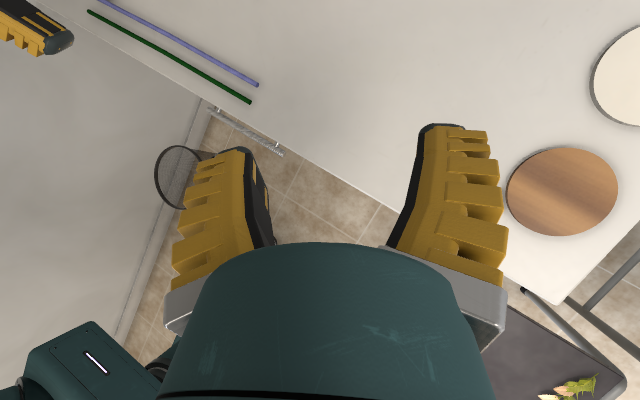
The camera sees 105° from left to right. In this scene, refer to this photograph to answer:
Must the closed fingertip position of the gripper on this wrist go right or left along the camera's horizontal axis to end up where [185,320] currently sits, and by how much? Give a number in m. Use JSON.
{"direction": "left", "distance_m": 0.039}

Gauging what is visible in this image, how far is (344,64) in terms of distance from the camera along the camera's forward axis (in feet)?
0.880

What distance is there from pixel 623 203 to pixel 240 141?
1236mm

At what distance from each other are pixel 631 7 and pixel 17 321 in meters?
1.750

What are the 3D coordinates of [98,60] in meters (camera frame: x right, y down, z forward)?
(-0.678, -0.427, 0.757)

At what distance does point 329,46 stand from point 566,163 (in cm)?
25.3

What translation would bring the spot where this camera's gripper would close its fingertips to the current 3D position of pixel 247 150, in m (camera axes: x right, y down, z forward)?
(-0.041, -0.011, 0.000)

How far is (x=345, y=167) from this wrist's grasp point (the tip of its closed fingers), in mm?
167

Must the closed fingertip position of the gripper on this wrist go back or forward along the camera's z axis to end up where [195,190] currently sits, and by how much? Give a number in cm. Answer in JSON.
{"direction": "back", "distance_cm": 2.2}

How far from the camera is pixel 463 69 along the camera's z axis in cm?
23.7

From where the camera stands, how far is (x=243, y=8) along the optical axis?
0.965 feet

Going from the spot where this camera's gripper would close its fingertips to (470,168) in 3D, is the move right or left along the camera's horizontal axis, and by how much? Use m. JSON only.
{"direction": "right", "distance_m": 0.042}

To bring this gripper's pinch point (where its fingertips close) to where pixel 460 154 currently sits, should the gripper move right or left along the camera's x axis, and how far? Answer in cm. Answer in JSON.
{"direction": "right", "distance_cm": 4.2}

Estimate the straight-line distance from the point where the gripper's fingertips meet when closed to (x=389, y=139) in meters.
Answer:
0.170

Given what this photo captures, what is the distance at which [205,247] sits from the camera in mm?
74

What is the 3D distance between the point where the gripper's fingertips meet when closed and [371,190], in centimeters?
16.7

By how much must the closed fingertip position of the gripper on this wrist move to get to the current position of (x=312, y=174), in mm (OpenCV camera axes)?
(-41, -104, 1016)

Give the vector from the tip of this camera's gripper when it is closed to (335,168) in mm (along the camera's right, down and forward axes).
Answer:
(11, -24, 167)

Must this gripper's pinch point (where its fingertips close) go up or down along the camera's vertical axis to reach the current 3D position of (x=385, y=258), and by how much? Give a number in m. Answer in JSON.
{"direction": "down", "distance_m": 0.024}

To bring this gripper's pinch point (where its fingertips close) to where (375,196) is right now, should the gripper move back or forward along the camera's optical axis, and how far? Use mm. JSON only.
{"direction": "forward", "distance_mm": 158}
